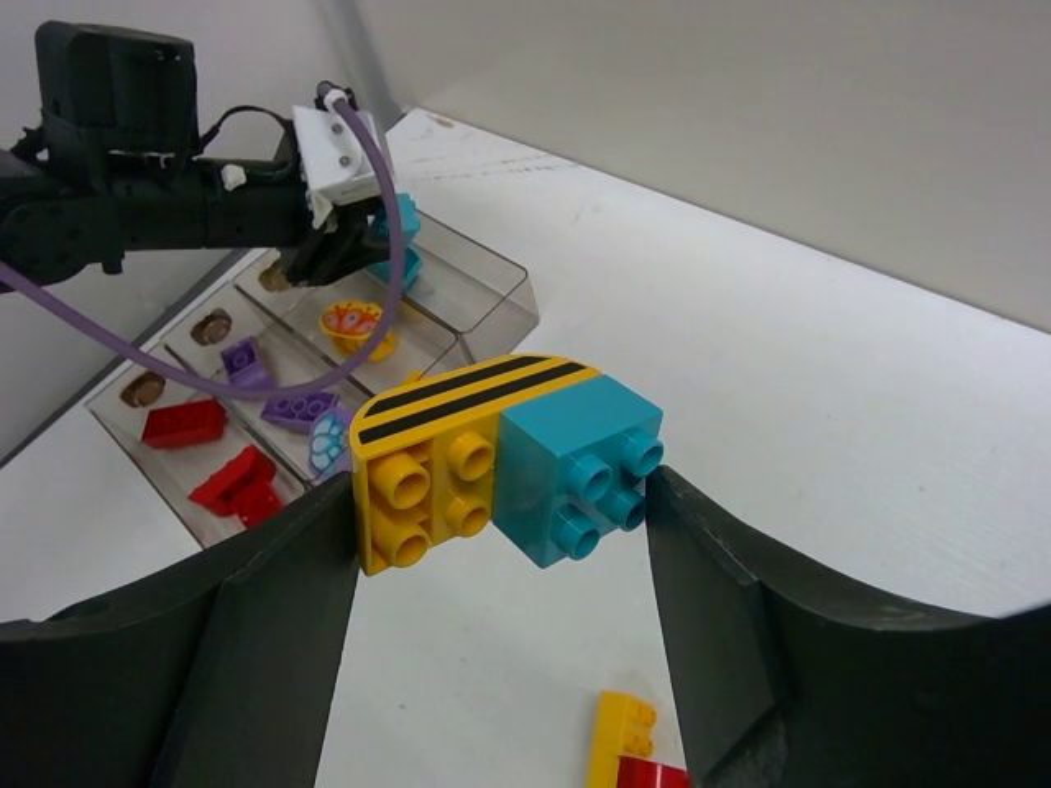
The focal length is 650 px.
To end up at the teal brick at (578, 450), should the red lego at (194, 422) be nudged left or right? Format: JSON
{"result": "right"}
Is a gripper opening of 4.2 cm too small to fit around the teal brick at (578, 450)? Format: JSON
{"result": false}
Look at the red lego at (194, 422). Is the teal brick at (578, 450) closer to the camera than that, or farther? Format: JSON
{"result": "closer"}
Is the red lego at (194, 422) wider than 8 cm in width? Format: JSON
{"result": false}
